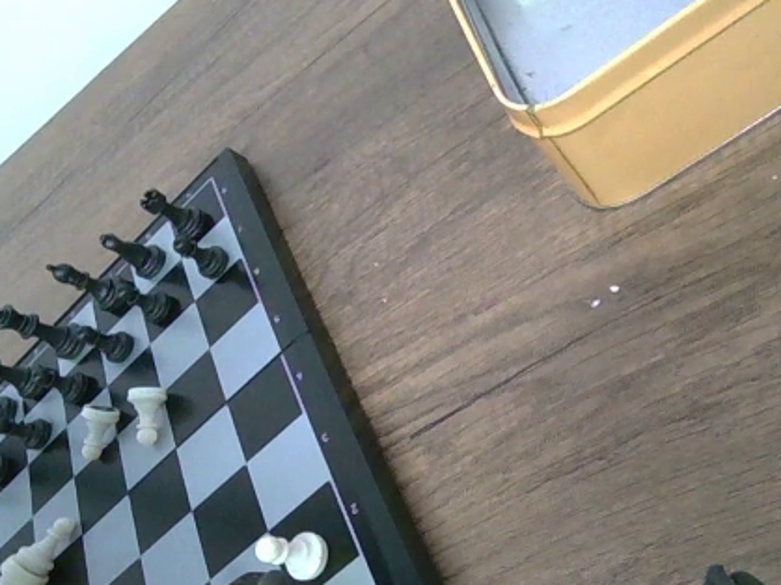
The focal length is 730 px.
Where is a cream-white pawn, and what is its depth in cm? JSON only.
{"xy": [306, 556], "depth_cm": 24.1}
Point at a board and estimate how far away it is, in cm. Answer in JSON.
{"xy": [265, 448], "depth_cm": 28.0}
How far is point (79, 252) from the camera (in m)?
0.449
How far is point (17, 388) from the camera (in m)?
0.375
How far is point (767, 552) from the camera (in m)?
0.193
